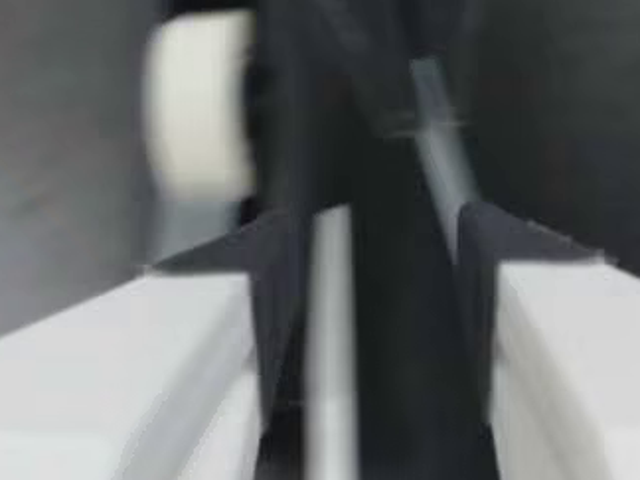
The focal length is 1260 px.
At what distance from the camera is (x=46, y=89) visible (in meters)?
0.428

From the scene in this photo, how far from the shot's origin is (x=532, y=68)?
401mm

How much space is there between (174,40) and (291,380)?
4.24 inches

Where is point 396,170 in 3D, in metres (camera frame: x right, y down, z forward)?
(0.024, -0.022, 0.399)

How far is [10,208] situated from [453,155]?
146mm

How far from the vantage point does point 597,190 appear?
384mm

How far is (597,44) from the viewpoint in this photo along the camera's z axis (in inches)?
15.72

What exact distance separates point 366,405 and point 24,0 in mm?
188

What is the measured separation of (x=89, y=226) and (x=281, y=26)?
0.317ft

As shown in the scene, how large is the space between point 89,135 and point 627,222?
0.580 ft

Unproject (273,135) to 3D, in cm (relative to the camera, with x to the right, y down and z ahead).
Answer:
(-1.3, -3.0, 36.3)

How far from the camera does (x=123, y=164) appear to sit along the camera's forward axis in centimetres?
41.5

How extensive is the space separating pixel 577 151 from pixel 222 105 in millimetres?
117

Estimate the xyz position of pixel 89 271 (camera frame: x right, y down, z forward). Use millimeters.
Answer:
(-74, 10, 406)

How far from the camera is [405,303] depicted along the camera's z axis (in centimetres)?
38.5

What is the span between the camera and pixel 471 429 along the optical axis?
369 mm

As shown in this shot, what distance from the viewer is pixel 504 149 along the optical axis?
1.292 feet

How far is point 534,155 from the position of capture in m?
0.392
